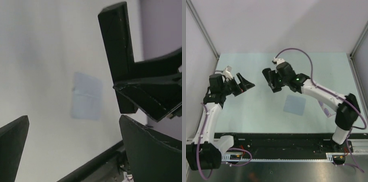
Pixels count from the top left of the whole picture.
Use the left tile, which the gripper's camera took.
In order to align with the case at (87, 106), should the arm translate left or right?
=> right
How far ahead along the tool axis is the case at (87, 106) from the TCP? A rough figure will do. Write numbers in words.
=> two hundred eleven millimetres
